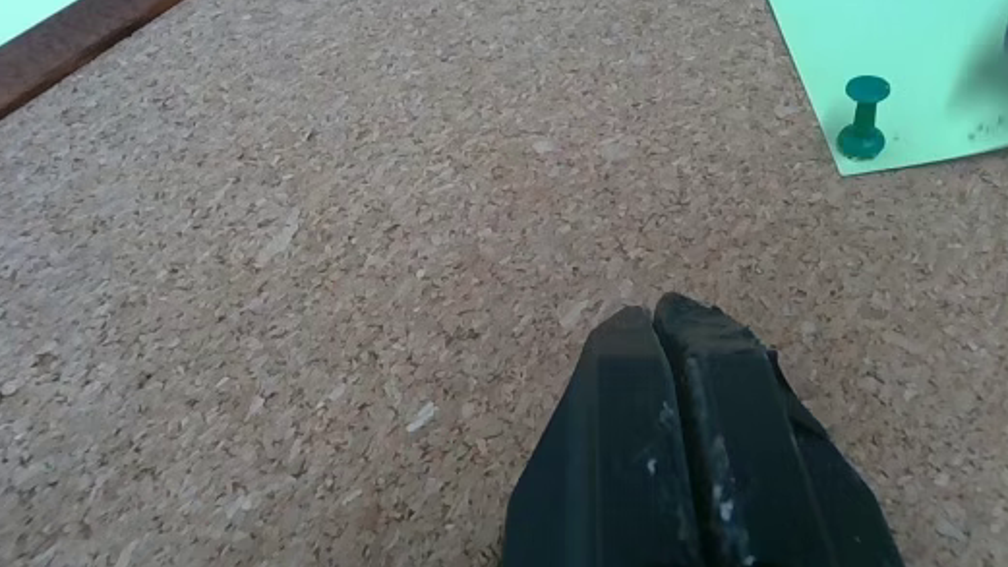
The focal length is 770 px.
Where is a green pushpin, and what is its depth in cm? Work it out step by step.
Position in the image: (859, 140)
Edges: (860, 160), (866, 77)
Size in pixels = sqrt((866 - 860)**2 + (160 - 77)**2) = 83 px
Real size ~ 1.4 cm
Distance from the camera = focal length * real size / size in pixels = 770 * 1.4 / 83 = 13.0 cm
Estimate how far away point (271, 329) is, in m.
0.111
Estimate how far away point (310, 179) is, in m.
0.130
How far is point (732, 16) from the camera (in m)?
0.156
